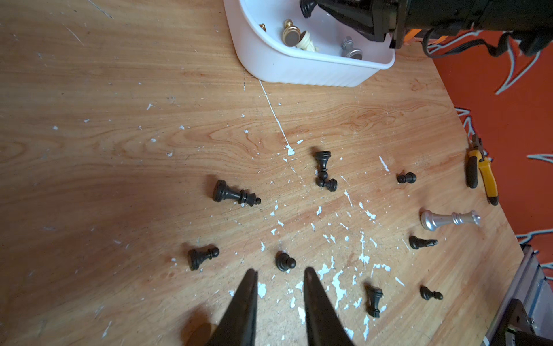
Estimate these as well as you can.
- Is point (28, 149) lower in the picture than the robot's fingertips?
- No.
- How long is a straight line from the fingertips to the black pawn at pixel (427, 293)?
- 292mm.
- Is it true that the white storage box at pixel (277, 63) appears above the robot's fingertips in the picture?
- Yes.
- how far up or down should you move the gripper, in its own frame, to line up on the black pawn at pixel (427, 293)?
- Down 181mm.
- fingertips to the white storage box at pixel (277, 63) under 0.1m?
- No.
